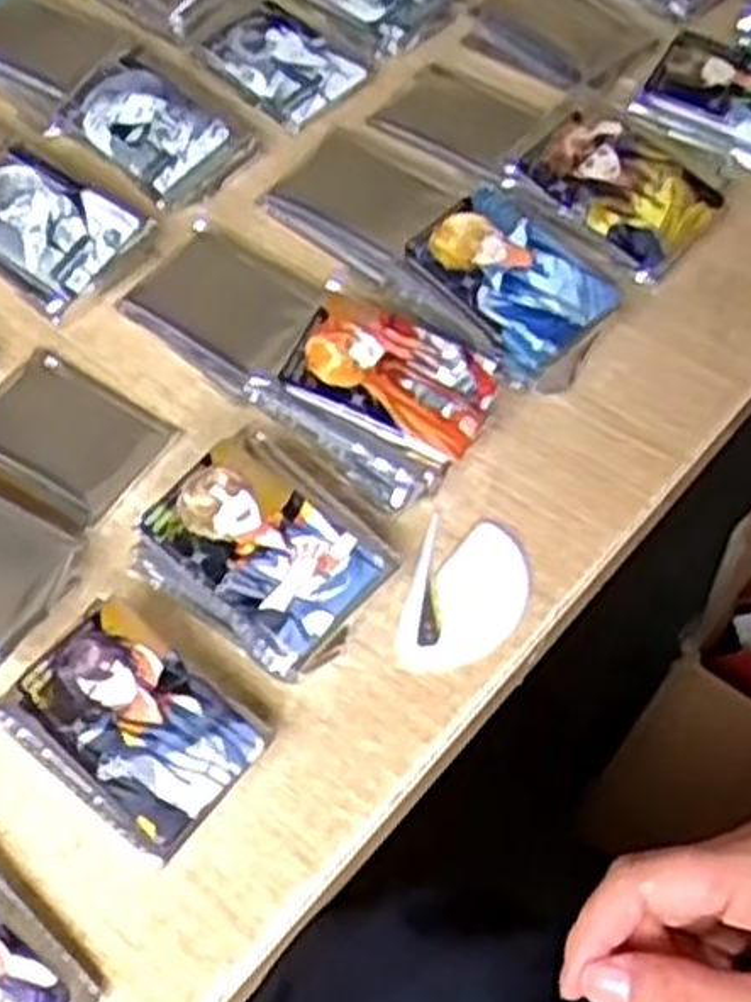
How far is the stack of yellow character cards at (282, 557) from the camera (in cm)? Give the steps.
Opposite edges: (172, 485), (347, 627)
Actual size: about 8.9 cm
Size in pixels = sqrt((347 - 172)^2 + (627 - 485)^2) = 225 px
Focal length: about 1200 px
Depth = focal length * actual size / size in pixels = 1200 * 8.9 / 225 = 47.5 cm
